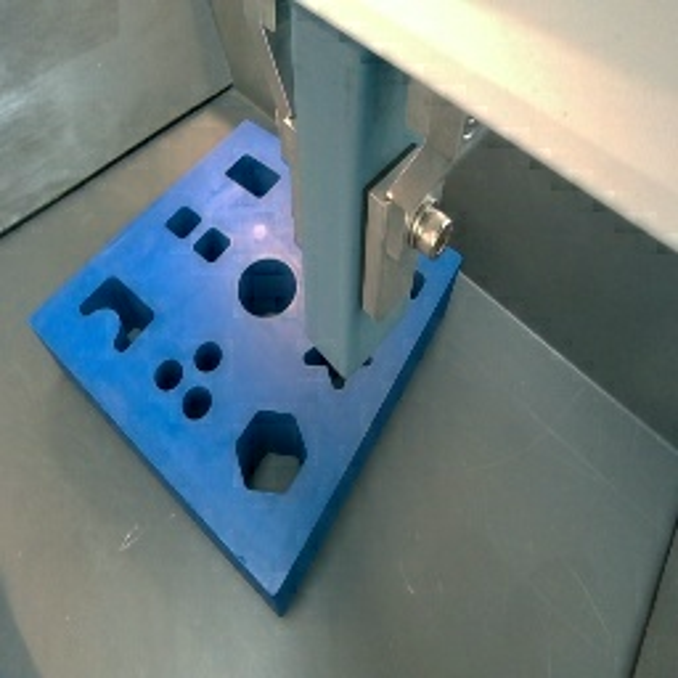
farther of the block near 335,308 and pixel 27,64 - pixel 27,64
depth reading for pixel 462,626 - 25.5 centimetres
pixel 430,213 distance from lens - 11.3 centimetres
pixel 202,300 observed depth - 29.8 centimetres
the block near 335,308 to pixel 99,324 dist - 21.5 centimetres
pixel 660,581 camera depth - 26.9 centimetres
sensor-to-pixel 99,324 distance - 28.6 centimetres
